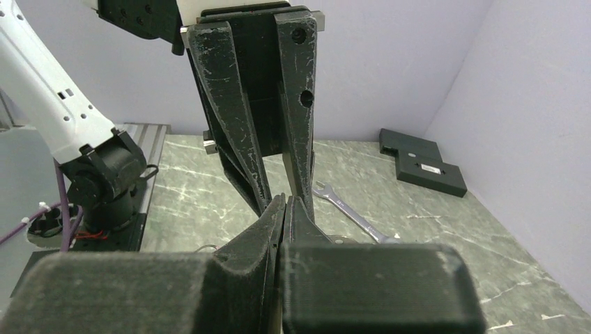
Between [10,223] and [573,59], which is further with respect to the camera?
[573,59]

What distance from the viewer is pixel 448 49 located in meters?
0.749

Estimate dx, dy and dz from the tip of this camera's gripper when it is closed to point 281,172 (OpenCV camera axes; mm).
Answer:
(-37, -3, 501)

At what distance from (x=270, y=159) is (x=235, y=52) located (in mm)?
524

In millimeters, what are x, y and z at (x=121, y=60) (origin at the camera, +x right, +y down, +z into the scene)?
(-360, -212, 601)

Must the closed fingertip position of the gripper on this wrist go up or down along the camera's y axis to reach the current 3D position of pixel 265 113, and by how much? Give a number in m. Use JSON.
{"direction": "up", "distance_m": 0.052}

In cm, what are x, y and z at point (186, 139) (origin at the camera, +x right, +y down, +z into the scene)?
(-26.0, -5.9, 68.5)

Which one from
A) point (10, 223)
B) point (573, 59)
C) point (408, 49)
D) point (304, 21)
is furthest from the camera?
point (408, 49)

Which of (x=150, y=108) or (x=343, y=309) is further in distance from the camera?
(x=150, y=108)

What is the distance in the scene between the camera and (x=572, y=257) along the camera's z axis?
529 millimetres

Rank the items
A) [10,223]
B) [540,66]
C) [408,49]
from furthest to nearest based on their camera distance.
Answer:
[408,49] > [540,66] > [10,223]

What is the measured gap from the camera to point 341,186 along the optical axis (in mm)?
650

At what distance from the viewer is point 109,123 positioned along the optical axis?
386 millimetres

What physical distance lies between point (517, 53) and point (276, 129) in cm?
68.0

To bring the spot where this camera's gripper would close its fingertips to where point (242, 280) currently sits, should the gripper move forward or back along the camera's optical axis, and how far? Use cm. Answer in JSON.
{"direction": "back", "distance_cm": 10.4}

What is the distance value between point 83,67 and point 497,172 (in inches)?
35.49

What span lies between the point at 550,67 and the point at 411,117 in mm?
335

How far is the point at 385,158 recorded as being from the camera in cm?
77.7

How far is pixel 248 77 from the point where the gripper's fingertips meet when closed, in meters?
0.076

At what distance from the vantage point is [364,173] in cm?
70.5

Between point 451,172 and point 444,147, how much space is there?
0.400ft

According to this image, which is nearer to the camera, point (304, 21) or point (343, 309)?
point (343, 309)

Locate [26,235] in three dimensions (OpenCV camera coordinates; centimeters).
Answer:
(-38.5, 9.8, 41.9)

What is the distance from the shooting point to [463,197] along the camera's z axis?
70.4cm

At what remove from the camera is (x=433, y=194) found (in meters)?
0.691

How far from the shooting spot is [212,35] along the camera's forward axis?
0.142m

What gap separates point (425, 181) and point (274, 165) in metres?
0.349
